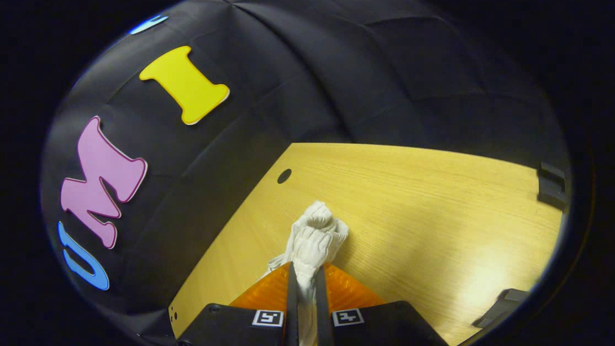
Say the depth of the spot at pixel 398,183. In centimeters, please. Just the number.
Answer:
22.8
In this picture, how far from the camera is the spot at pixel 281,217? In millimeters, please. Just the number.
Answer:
348
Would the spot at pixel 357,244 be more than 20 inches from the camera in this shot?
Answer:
no
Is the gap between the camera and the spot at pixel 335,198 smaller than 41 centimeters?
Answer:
yes
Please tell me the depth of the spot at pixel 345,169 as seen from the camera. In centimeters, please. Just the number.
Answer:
32.6
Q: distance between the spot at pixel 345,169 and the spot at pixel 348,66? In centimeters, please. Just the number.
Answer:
31.9
